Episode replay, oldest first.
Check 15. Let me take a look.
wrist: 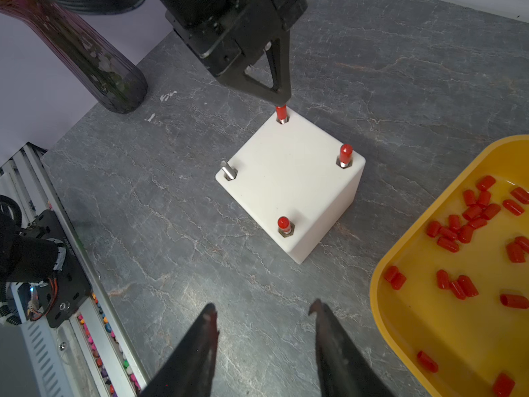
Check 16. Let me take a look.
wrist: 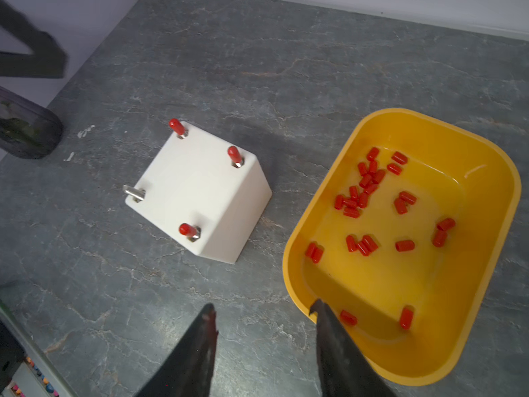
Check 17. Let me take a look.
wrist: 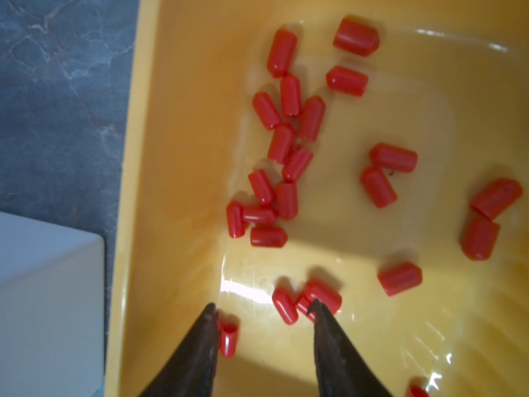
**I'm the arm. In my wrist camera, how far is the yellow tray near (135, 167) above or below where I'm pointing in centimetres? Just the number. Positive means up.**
6.4

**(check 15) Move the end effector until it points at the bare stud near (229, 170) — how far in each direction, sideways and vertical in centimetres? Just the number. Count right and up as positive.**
(-3.7, 0.3)

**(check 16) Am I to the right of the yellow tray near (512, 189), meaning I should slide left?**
No

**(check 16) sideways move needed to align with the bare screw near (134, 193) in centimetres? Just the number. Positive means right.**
-13.6

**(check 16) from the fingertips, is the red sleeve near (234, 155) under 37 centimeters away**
Yes

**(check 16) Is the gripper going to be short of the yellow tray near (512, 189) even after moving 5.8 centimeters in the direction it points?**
Yes

